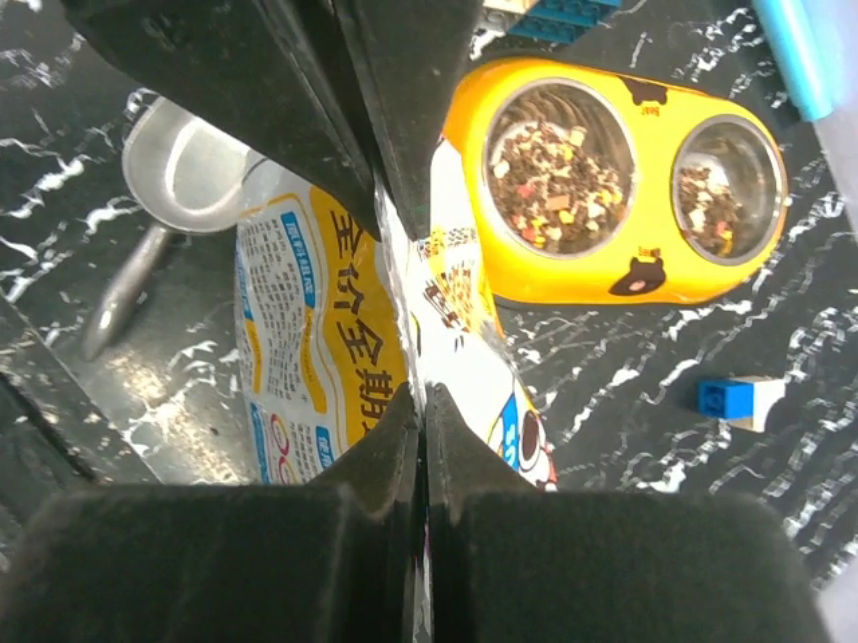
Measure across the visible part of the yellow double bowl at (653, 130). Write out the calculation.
Actual size ~ 18.6 cm
Edge pixels: (616, 75), (616, 302)
Size in pixels = 302 - 75 = 227 px
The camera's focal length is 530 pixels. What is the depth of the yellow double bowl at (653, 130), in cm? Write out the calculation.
Distance from the camera = focal length * actual size / size in pixels = 530 * 18.6 / 227 = 43.4 cm
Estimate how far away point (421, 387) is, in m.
0.13
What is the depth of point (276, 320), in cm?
20.3
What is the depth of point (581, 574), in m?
0.03
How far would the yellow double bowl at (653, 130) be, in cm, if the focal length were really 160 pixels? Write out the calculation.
Distance from the camera = focal length * actual size / size in pixels = 160 * 18.6 / 227 = 13.1 cm
